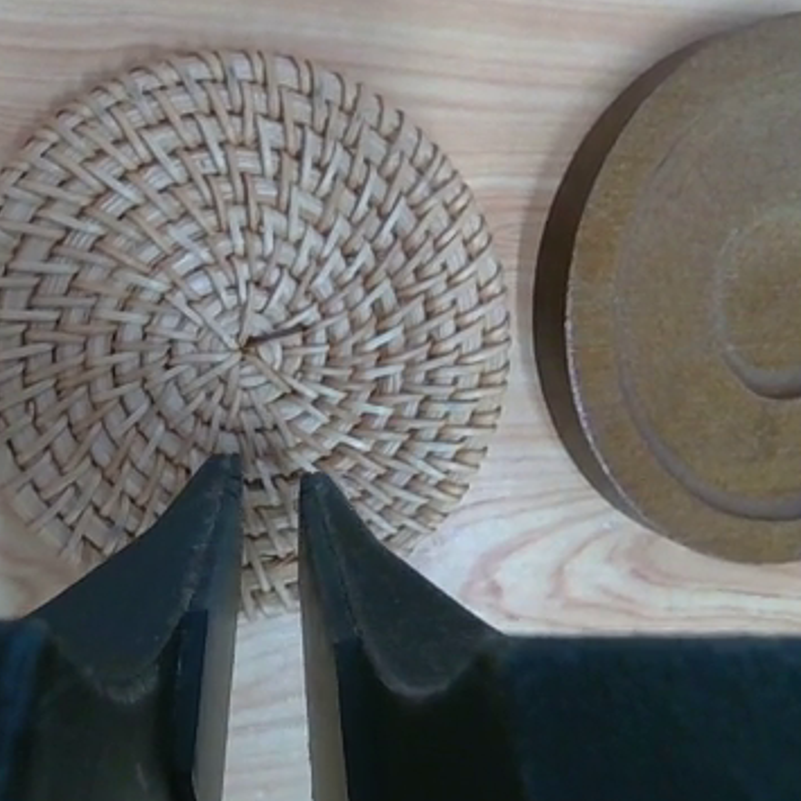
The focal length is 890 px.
Moving straight along its axis, the tool tip reaches the level of the dark brown coaster @ [757, 310] after 4.3cm.
Moving straight along its axis, the tool tip reaches the level of the tan woven coaster @ [229, 258] after 2.9cm.
Aligning the TCP with the dark brown coaster @ [757, 310] requires a shift to the right.
The side-to-side move that centers the gripper on the tan woven coaster @ [229, 258] is 0.7cm to the left.
